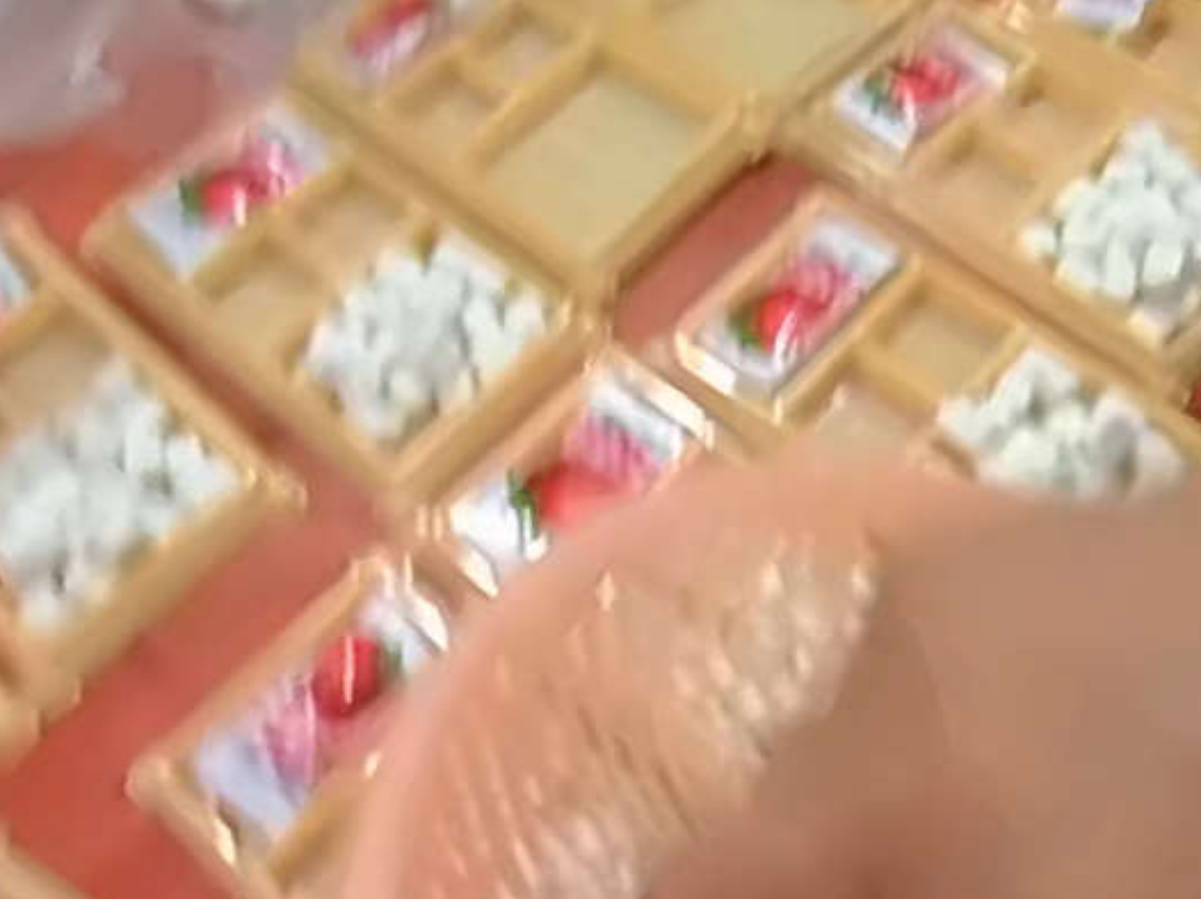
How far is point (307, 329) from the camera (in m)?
0.397
